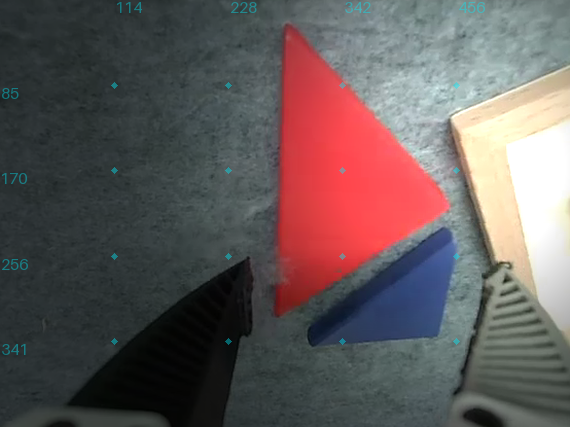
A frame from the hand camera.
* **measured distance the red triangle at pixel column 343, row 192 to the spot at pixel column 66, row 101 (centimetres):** 7.6
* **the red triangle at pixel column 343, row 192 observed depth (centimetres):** 12.8
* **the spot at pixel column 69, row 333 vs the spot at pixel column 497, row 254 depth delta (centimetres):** 2.9
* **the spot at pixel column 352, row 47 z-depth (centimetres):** 11.2
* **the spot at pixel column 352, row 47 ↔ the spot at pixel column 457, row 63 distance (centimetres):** 2.7
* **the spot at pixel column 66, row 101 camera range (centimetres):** 11.7
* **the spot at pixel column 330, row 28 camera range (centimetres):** 10.9
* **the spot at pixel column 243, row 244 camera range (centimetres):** 15.0
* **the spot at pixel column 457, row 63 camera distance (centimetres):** 11.6
